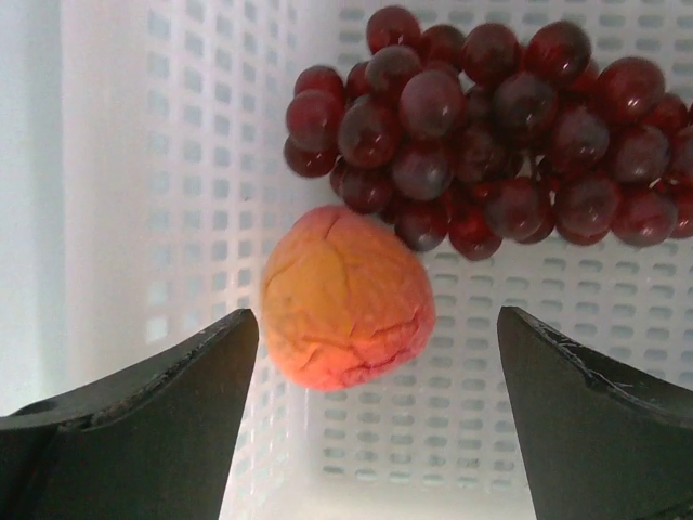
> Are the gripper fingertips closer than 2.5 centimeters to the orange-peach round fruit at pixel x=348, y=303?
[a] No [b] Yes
b
